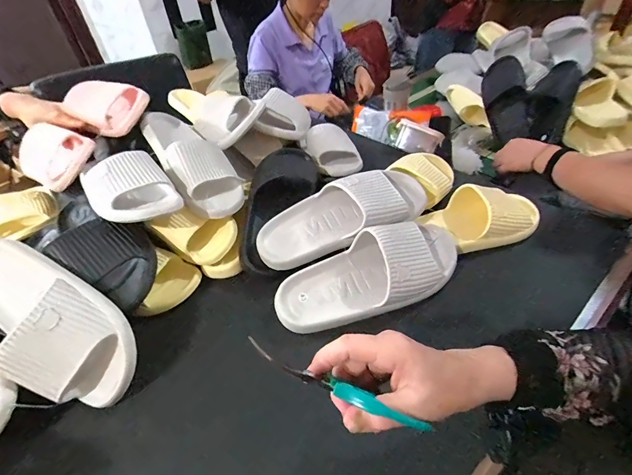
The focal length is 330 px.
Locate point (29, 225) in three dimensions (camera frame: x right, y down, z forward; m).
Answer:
(-0.526, -0.022, 0.607)

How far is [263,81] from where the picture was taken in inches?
49.14

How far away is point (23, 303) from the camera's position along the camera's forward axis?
1.291ft

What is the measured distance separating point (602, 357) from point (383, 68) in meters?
2.284

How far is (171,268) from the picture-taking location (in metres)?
0.531

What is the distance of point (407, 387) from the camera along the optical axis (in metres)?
0.249

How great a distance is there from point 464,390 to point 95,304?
0.403 meters

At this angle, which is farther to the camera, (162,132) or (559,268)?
(162,132)

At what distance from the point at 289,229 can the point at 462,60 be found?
115.9 cm

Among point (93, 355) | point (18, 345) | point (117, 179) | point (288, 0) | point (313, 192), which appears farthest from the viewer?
point (288, 0)

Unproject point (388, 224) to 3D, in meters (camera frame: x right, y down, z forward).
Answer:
(0.103, -0.019, 0.470)

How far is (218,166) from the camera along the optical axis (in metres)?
0.559

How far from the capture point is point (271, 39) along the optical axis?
48.65 inches

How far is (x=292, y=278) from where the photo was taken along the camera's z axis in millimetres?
468

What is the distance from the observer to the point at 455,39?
6.932 feet

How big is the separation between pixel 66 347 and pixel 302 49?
1274 millimetres

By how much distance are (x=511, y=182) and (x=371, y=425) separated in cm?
80.7

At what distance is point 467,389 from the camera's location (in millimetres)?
254

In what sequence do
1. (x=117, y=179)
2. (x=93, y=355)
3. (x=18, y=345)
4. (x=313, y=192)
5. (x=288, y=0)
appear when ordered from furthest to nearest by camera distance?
(x=288, y=0)
(x=313, y=192)
(x=117, y=179)
(x=93, y=355)
(x=18, y=345)

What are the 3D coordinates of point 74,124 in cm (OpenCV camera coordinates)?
(-43.1, -20.1, 58.9)

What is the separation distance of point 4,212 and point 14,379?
0.411 m

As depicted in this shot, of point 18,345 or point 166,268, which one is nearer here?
point 18,345

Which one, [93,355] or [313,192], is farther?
[313,192]
